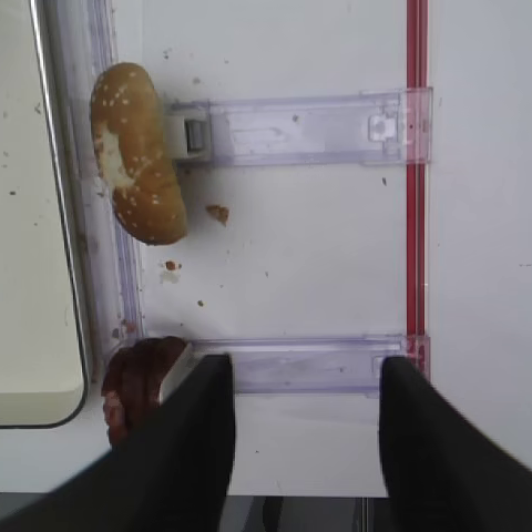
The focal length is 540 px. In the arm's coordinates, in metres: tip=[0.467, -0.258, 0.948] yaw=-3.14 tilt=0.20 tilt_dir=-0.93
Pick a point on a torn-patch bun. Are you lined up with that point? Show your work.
Torn-patch bun: at (135, 169)
Going straight down, the gripper lands at: (345, 236)
Error right in the image ≈ -0.083 m
Error up in the image ≈ 0.041 m
Image right, in the arm's axes = (cos(yaw), sin(yaw)) = (cos(-3.14), sin(-3.14)) = (-1.000, -0.002)
Image up, in the arm's axes = (-sin(yaw), cos(yaw)) = (0.002, -1.000)
Move = error right * image right + error up * image up = -0.083 * (-1.000, -0.002) + 0.041 * (0.002, -1.000) = (0.083, -0.041) m
New position = tip + move = (0.467, -0.258) + (0.083, -0.041) = (0.550, -0.299) m
Length of the move = sqrt(0.083^2 + (-0.041)^2) = 0.093 m
Lined up (within 0.02 m)? 0.093 >= 0.02, so no
